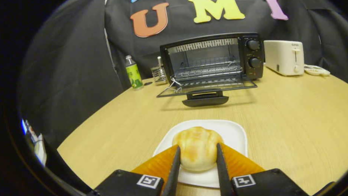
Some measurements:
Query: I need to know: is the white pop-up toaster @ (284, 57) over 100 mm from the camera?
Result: Yes
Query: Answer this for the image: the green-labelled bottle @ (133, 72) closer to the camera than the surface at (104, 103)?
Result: Yes
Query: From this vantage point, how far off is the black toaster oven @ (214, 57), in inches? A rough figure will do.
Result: Approximately 21 in
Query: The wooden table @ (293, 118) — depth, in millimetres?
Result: Approximately 144 mm
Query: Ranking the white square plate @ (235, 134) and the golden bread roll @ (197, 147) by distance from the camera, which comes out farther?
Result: The white square plate
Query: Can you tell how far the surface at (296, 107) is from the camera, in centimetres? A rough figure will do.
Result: Approximately 16 cm
